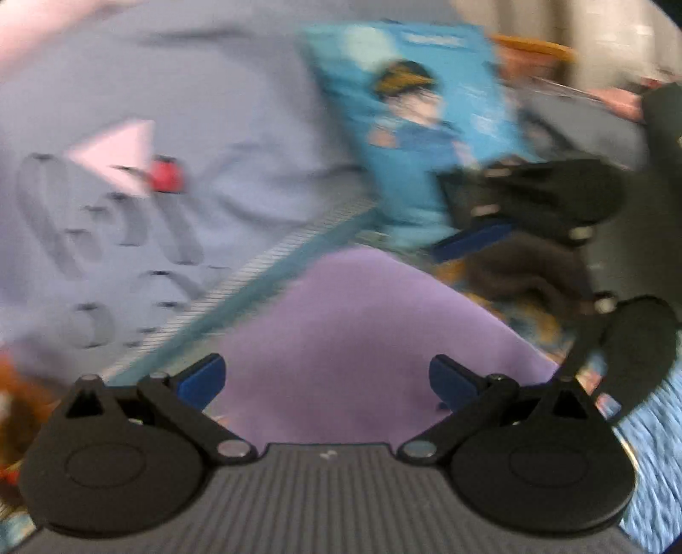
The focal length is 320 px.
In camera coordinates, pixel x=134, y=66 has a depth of 27.5 cm.
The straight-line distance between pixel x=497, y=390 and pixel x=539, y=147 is 57.4 cm.
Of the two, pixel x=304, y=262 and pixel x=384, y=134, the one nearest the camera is pixel x=384, y=134.
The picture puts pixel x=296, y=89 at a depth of 37.9 cm.
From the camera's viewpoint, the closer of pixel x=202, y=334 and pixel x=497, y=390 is pixel x=497, y=390.
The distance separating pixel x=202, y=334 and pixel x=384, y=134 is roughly 35.6 cm.
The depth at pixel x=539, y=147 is 45.1 cm.
